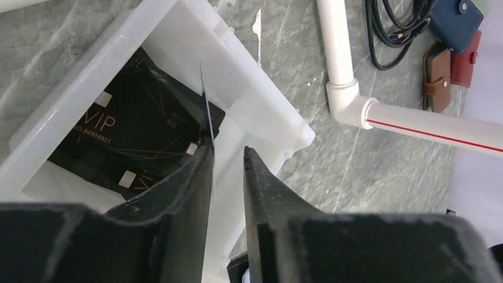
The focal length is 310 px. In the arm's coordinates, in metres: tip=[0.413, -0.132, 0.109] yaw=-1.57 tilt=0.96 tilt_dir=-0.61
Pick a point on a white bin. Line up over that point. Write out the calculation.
White bin: at (174, 24)
Going straight down, the gripper lands at: (155, 125)
Error right in the picture ≈ -0.011 m (measured parallel to the ground, though from here the point appears right of the landing spot)
Error up in the picture ≈ 0.061 m
Picture right, in the arm's axes = (cos(yaw), sin(yaw)) = (cos(-1.57), sin(-1.57)) = (0.001, -1.000)
Picture up, in the arm's axes = (-sin(yaw), cos(yaw)) = (1.000, 0.001)
Move = error right · picture right + error up · picture up = -0.011 · (0.001, -1.000) + 0.061 · (1.000, 0.001) = (0.061, 0.011) m
New position = tip + move = (0.413, -0.132) + (0.061, 0.011) = (0.474, -0.121) m
Length of the move = √(0.061² + 0.011²) = 0.062 m
Lined up already (within 0.02 m)? 0.062 ≥ 0.02, so no
